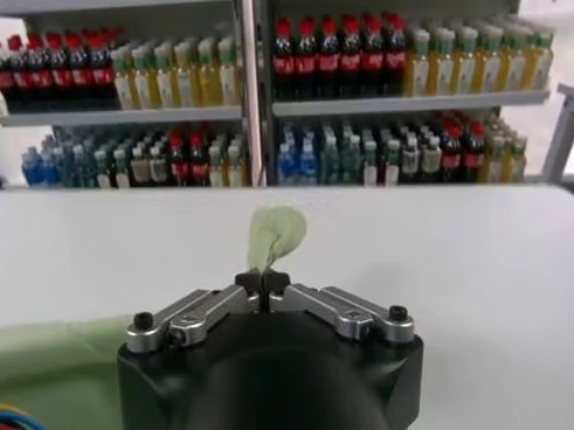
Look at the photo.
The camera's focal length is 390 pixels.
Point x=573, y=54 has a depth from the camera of 1465mm.
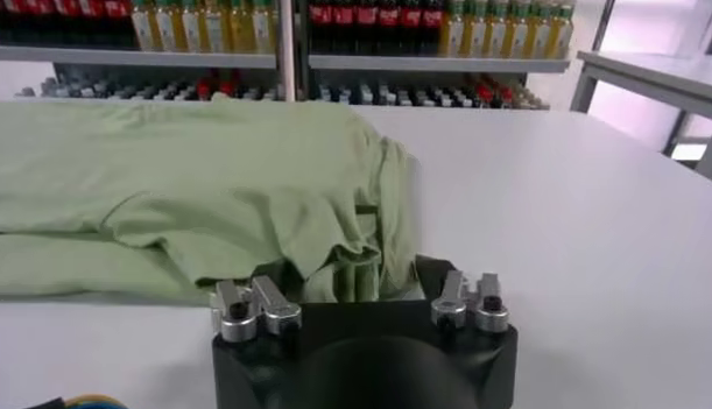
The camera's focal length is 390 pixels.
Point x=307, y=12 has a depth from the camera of 1194mm.
